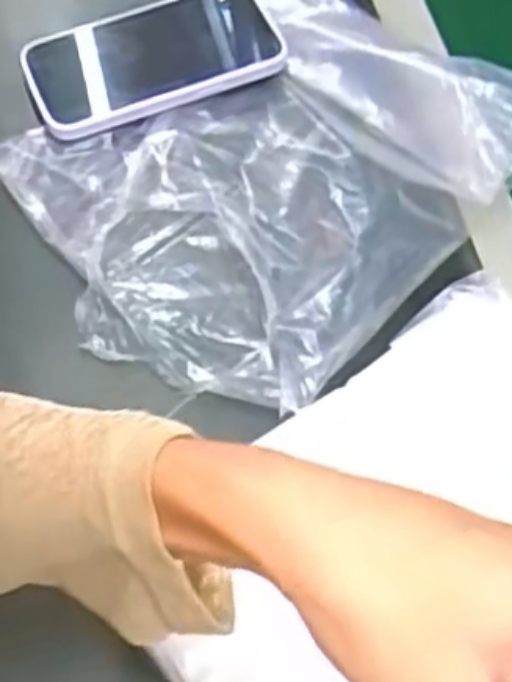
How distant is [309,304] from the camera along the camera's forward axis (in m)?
0.47

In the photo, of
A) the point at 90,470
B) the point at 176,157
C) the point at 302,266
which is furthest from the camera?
the point at 176,157

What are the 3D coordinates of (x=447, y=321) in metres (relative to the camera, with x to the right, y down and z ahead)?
(0.095, -0.010, 0.479)

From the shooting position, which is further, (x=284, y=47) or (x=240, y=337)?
(x=284, y=47)

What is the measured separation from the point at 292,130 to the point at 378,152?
0.188 ft

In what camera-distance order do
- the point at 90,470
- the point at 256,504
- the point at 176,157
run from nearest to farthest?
the point at 256,504 → the point at 90,470 → the point at 176,157

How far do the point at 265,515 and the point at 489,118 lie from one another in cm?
33.3

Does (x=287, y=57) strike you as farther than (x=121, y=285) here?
Yes

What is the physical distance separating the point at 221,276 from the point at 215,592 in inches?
7.89

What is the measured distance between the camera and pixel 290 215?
0.51 meters

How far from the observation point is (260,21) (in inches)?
23.32

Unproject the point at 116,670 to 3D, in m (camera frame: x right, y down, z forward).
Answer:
(-0.075, 0.178, 0.496)

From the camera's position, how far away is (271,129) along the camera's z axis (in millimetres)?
555

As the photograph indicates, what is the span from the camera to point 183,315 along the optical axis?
1.641 feet

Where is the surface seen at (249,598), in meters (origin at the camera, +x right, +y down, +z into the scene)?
(-0.003, 0.106, 0.383)

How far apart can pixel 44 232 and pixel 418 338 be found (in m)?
0.21

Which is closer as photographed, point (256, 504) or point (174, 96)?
point (256, 504)

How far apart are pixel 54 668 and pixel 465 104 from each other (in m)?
0.38

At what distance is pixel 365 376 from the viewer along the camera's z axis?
0.48 metres

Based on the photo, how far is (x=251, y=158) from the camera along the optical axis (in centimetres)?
54.0

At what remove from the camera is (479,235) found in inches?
20.44

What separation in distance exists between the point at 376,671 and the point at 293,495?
5.0 cm

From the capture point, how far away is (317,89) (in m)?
0.57
